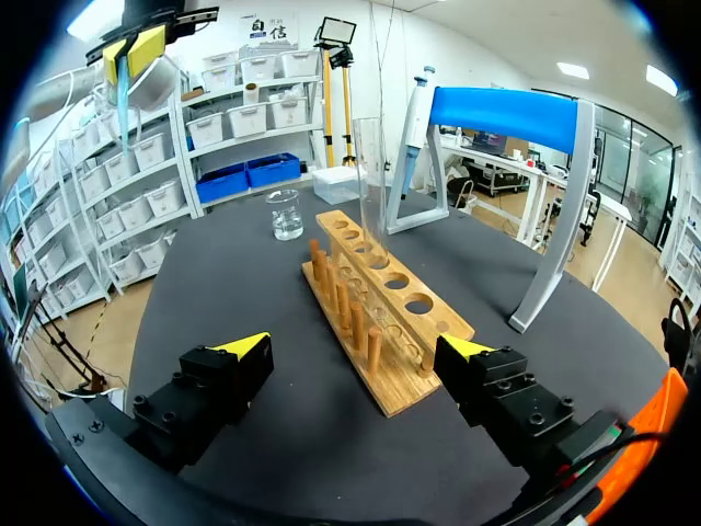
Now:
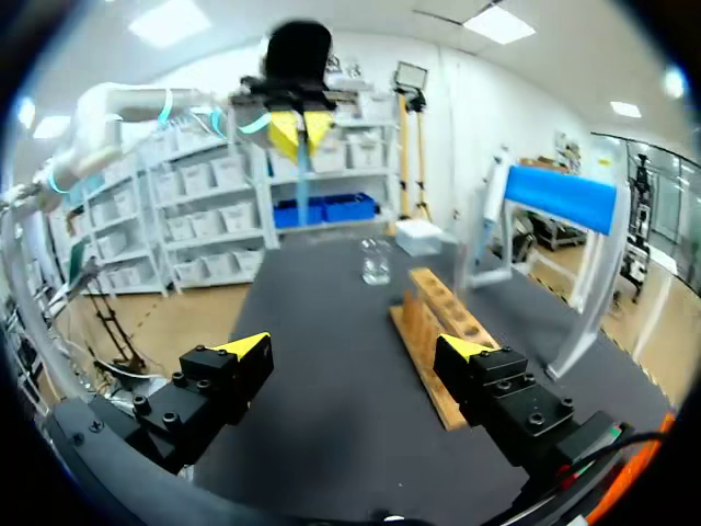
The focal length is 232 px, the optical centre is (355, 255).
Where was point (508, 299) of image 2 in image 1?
[446, 239]
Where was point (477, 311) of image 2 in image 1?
[410, 257]
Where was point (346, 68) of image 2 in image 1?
[270, 30]
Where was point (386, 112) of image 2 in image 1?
[308, 68]
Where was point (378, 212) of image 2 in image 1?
[305, 170]
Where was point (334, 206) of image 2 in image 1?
[257, 170]
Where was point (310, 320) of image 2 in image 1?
[216, 293]
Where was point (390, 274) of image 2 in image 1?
[302, 225]
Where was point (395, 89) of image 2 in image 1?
[319, 44]
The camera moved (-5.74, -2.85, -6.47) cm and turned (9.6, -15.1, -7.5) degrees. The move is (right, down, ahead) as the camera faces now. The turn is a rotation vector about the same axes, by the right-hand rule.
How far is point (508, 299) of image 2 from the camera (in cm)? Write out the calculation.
Match in image 1: (446, 239)
Lens distortion: too large to triangulate
Estimated depth ≈ 40.3 cm
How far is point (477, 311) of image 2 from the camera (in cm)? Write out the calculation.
Match in image 1: (410, 257)
Lens distortion: too large to triangulate
Estimated depth ≈ 38.9 cm
